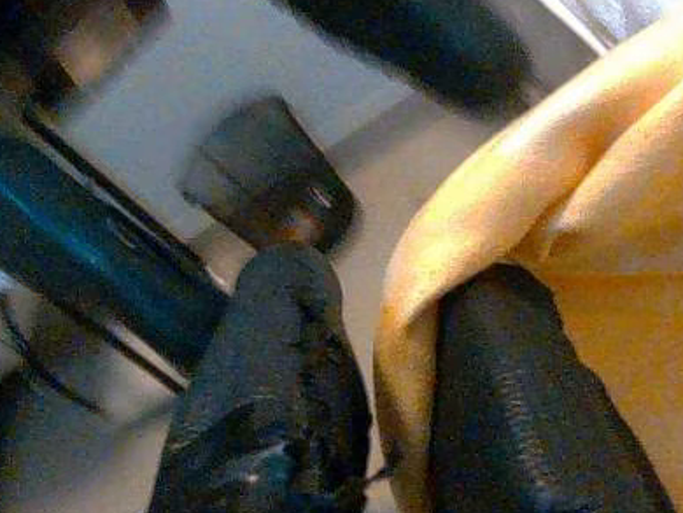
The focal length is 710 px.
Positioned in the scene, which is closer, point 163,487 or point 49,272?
point 163,487

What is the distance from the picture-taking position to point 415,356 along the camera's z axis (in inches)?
3.00

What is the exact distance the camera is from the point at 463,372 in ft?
0.234

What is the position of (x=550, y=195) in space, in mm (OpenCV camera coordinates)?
(23, -7, 77)

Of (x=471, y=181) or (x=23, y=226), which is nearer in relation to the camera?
(x=471, y=181)

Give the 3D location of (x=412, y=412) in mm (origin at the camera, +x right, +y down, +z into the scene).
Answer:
(7, 16, 77)

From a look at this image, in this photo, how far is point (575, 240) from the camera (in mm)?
82

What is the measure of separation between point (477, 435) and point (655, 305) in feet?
0.137

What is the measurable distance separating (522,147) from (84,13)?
0.099 meters

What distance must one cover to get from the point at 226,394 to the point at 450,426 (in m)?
0.022

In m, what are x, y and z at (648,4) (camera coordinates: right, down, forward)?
(0.176, -0.145, 0.405)

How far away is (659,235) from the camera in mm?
84

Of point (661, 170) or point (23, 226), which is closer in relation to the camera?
point (661, 170)

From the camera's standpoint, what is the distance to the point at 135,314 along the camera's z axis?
100 mm

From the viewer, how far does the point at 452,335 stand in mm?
74

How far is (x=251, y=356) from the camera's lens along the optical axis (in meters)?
0.070

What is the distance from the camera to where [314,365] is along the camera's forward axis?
0.071m

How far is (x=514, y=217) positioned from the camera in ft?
0.252

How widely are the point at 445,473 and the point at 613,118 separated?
0.130ft

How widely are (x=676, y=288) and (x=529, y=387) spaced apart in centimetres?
4.0

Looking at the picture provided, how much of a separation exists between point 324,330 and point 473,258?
0.058 feet
